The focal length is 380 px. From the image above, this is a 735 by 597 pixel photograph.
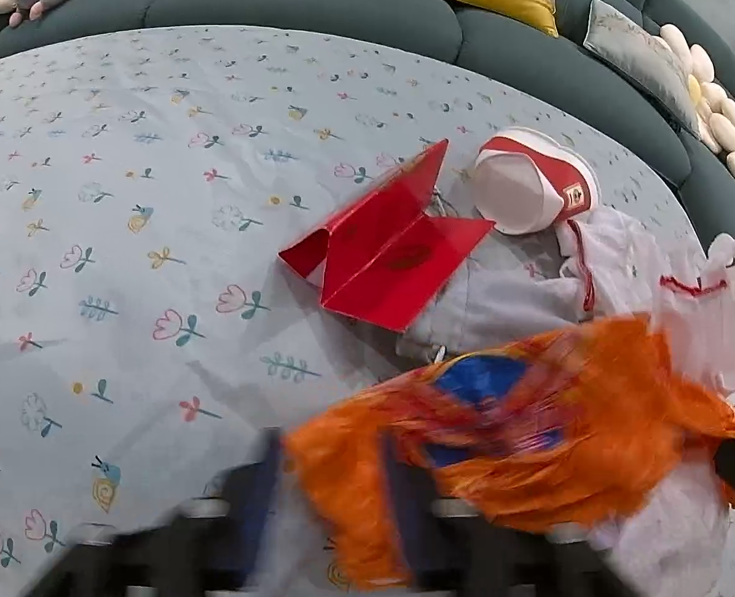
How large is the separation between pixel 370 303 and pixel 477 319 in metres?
0.045

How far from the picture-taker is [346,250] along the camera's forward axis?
0.153 metres

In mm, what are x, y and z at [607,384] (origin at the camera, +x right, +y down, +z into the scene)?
(86, 27, 112)

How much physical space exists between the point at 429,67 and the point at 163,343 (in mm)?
363

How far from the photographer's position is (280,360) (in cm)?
15.1

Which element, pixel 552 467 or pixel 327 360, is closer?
pixel 552 467

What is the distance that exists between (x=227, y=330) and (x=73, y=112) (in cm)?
26.4

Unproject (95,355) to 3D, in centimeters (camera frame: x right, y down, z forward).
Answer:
(-11.7, 2.2, 13.2)

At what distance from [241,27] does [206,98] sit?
0.185m

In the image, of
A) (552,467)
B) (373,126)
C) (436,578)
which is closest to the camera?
(436,578)

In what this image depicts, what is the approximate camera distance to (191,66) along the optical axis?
271 millimetres

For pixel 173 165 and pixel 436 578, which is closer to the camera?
pixel 436 578

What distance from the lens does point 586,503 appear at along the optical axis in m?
0.103

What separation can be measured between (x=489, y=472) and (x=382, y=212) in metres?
0.111

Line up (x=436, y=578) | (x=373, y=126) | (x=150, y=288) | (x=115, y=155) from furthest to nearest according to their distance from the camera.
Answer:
(x=373, y=126), (x=115, y=155), (x=150, y=288), (x=436, y=578)

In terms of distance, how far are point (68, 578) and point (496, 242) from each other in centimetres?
23.9

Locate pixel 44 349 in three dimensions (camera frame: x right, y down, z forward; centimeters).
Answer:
(-14.8, 1.9, 12.6)

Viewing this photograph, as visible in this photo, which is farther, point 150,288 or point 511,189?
point 511,189

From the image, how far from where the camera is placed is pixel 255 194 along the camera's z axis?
0.196 m

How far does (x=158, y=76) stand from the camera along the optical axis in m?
0.256

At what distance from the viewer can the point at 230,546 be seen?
0.206ft

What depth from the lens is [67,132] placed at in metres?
0.204

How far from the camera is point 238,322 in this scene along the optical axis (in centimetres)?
15.5
